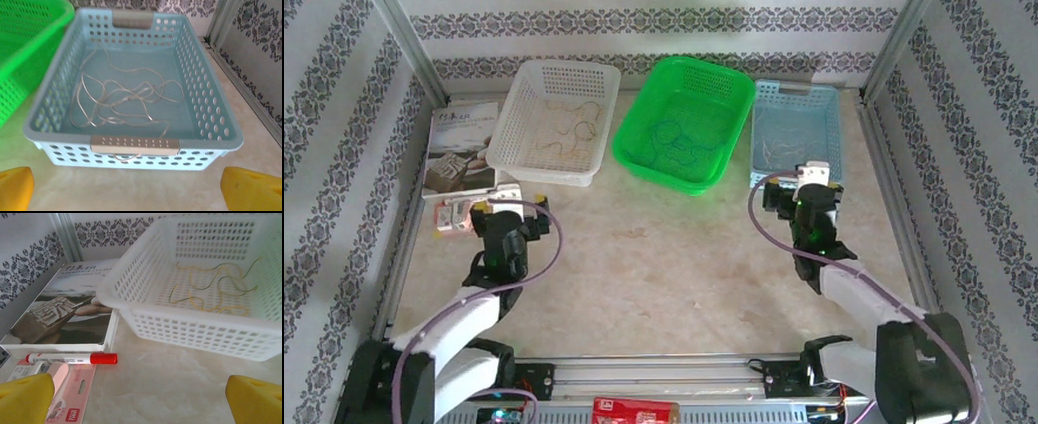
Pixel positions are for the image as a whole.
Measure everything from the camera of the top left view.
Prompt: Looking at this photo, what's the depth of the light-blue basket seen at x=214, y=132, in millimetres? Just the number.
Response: 222

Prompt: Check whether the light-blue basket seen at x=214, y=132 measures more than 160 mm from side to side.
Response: Yes

